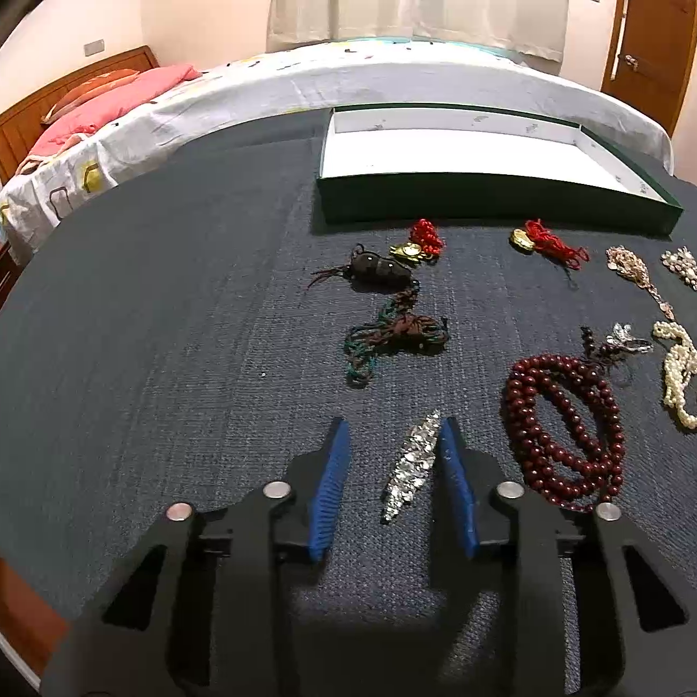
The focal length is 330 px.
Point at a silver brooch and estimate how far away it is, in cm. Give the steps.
Pixel: (411, 470)
Edges: (397, 460), (429, 473)
Span in the image = sqrt((429 - 397)^2 + (473 - 460)^2) = 35 px
True span ≈ 1.3 cm
Distance = focal length * true span / span in the image = 330 * 1.3 / 35 = 12.3 cm
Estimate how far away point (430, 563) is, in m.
0.098
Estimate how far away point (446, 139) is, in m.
0.309
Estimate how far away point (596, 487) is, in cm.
10.8
